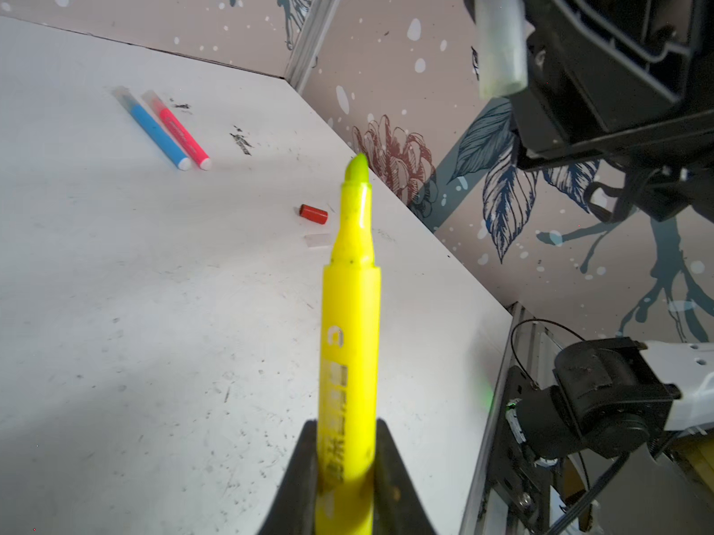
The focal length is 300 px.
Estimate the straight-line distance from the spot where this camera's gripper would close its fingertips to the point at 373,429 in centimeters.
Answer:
2.6

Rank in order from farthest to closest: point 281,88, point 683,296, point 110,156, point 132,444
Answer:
point 281,88 > point 683,296 > point 110,156 > point 132,444

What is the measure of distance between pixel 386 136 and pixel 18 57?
0.58m

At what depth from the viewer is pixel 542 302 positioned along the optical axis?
623 mm

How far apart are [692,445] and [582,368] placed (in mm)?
454

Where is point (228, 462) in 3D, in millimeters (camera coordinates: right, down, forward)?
(-87, 123, 202)

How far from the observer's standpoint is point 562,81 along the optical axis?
0.13 meters

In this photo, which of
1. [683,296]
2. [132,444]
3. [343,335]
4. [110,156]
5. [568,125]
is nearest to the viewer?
[343,335]

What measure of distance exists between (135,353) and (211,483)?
9.8cm

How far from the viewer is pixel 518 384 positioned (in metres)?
0.44

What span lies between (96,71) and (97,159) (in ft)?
0.55

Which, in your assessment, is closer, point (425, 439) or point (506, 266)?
point (425, 439)

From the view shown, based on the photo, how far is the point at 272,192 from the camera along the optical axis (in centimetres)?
41.0

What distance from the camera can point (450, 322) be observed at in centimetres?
46.0

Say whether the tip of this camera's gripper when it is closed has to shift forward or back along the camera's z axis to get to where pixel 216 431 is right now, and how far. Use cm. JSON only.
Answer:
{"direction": "forward", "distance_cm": 11.3}

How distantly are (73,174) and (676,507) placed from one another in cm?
86.7

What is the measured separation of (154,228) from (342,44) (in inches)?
24.21

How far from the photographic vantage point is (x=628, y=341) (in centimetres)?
31.6

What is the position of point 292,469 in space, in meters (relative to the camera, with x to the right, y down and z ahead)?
(-0.014, 0.042, 0.067)

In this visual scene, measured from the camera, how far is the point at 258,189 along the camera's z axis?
398mm

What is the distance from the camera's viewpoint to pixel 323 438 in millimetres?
72

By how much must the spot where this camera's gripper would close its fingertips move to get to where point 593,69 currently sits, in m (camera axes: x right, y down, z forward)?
(0.090, -0.116, 0.016)

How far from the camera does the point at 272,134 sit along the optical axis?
51.1cm

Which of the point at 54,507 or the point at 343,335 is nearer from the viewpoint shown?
the point at 343,335

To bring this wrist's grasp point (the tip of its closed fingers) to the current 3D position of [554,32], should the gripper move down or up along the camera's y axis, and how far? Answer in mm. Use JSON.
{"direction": "up", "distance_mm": 125}

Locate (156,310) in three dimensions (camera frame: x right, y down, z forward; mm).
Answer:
(-160, 32, 233)
